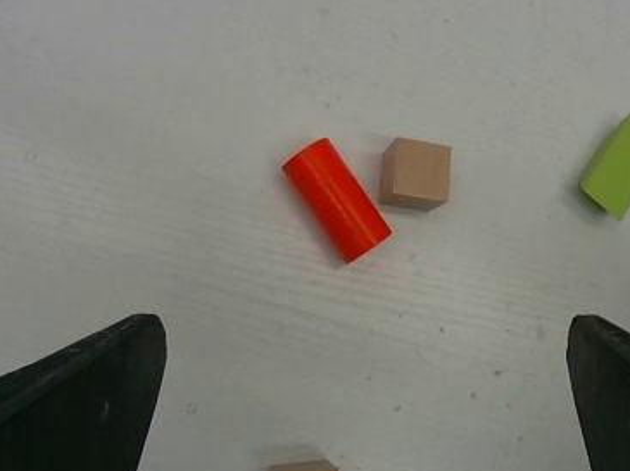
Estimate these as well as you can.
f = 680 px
[request] Tapping the lime green block @ (623,161) on its left side as the camera sees it: will that move the lime green block @ (623,161) away from the tan cube @ (413,166)?
[reply] Yes
[request] If each half of the frame held a separate inventory, which half's inventory, left or right, would be missing the lime green block @ (623,161)?
[reply] Left
[request] If the image were rotated 180 degrees, which side of the red-orange cylinder @ (318,171) would the tan cube @ (413,166) be on, left or right?
[reply] Left
